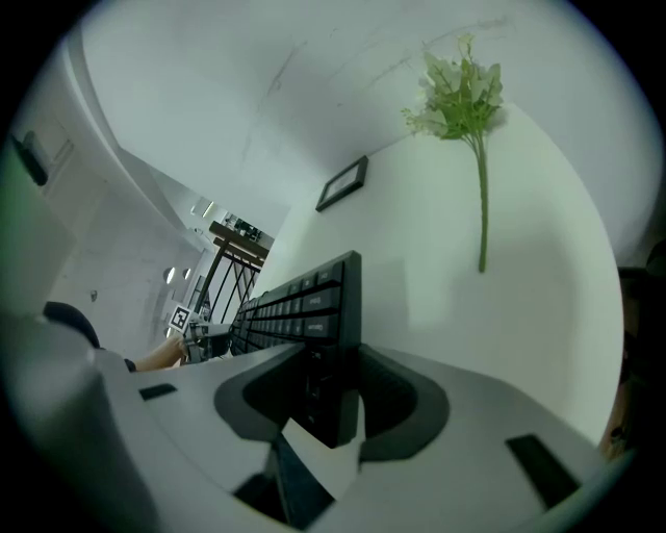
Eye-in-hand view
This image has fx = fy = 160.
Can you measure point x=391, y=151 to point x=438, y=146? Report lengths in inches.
4.7
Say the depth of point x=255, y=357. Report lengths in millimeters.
78
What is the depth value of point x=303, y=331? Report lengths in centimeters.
11.6
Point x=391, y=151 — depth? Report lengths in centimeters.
29.0
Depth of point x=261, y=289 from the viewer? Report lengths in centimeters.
51.2
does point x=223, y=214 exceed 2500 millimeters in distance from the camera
yes
